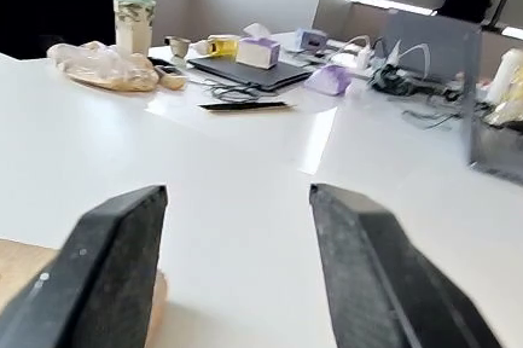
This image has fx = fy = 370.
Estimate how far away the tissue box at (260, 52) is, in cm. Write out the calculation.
Physical size: about 9.9 cm
Edge pixels: (237, 48), (278, 56)
Size in the image = sqrt((278 - 237)^2 + (56 - 48)^2) = 42 px
Distance from the camera = focal length * physical size / size in the image = 370 * 9.9 / 42 = 87.2 cm
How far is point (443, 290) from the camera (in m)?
0.060
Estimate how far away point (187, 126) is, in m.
0.551
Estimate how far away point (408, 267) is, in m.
0.063
